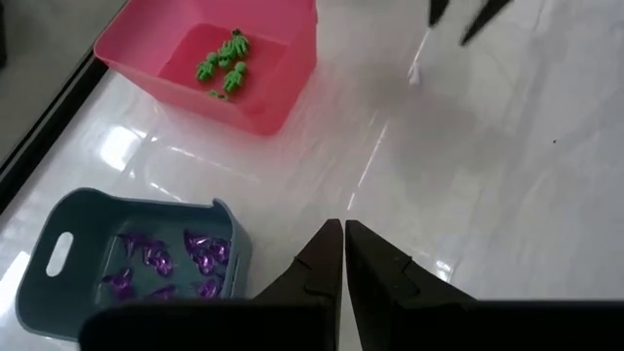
The pink plastic bin at (210, 68) lies at roughly 0.331 m from the camera.
The spot at (149, 187) lies at roughly 0.307 m from the camera.
The spot at (158, 20) lies at roughly 0.335 m from the camera.
The spot at (100, 307) lies at roughly 0.261 m from the camera.
The spot at (151, 92) lies at roughly 0.316 m from the camera.
The spot at (289, 215) lies at roughly 0.276 m from the camera.
